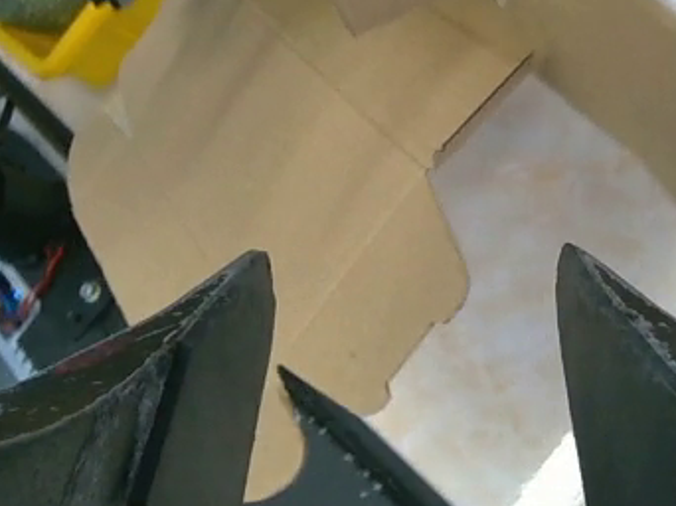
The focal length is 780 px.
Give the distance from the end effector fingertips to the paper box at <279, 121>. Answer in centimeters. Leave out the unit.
19.2
